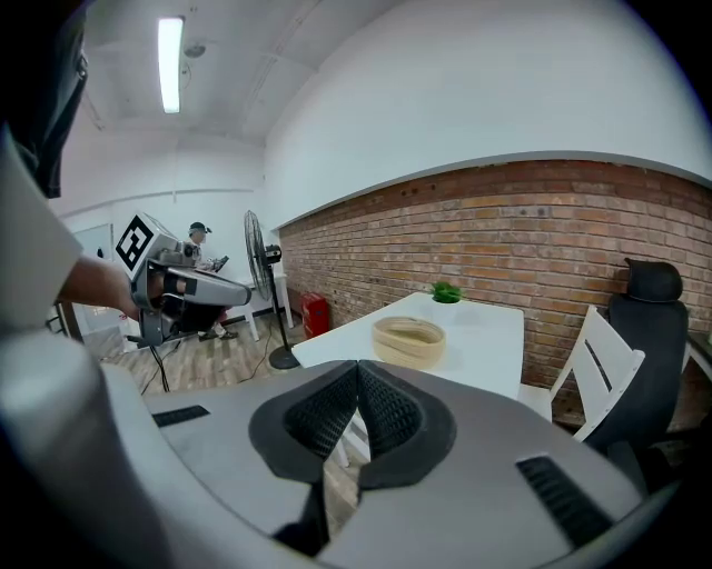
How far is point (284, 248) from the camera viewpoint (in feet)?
8.621

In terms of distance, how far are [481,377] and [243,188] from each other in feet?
11.378

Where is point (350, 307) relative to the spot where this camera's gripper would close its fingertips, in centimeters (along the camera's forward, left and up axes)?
(147.8, 4.9, -21.0)

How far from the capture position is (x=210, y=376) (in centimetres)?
123.1

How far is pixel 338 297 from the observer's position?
5.581ft

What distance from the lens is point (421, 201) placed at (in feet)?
3.015

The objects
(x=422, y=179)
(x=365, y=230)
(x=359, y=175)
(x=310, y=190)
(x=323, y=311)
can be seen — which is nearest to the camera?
(x=422, y=179)

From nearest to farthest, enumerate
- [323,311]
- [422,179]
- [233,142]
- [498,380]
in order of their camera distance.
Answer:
1. [498,380]
2. [422,179]
3. [323,311]
4. [233,142]

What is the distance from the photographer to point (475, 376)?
13.31 inches

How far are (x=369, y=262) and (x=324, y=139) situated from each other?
1.174 m

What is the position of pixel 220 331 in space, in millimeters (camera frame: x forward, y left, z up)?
(2063, 2027, -780)

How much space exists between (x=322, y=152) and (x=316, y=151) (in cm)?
11.4

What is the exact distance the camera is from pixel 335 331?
64.7 cm

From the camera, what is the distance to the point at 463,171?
705 mm

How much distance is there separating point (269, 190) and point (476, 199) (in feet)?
9.342

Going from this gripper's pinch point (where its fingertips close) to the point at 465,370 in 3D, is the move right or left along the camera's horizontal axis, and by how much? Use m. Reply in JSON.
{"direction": "right", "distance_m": 0.290}

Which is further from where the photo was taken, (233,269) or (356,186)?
(233,269)

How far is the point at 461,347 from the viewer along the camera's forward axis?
18.20 inches

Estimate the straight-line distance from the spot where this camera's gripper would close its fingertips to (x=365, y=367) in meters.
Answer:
0.017

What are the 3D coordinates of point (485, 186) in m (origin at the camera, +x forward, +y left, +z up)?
(0.647, -0.631, 0.459)

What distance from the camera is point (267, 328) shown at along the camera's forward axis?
228.1 centimetres

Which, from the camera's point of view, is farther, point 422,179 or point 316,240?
point 316,240

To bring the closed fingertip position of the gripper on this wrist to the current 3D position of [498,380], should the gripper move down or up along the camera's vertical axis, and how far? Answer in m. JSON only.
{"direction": "down", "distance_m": 0.193}

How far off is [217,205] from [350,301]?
8.574 feet

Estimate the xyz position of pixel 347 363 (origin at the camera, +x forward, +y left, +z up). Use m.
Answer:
(0.097, 0.006, -0.052)

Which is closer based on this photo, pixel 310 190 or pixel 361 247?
pixel 361 247

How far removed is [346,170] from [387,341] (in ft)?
3.918
